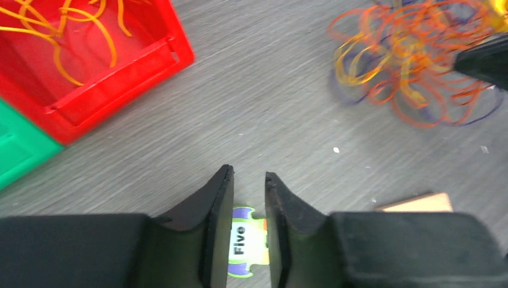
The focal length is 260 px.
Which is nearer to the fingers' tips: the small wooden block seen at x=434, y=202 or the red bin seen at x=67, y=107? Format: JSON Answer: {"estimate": "red bin"}
